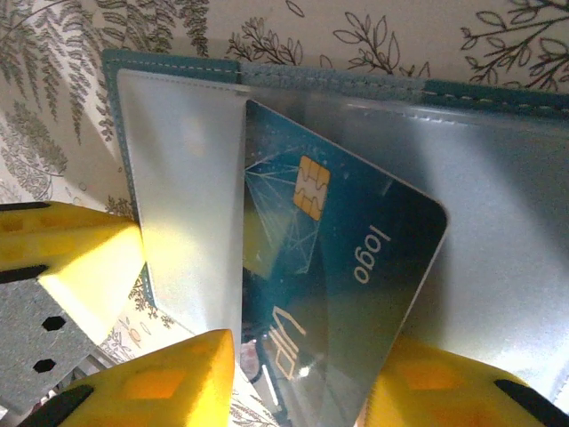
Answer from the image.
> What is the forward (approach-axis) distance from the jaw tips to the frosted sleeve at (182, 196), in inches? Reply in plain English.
The frosted sleeve at (182, 196): 1.2 in.
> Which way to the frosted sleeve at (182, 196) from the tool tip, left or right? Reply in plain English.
I'm going with left.
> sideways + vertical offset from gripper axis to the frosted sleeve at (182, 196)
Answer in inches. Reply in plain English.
The gripper should go 1.3 in to the left and 1.2 in up.
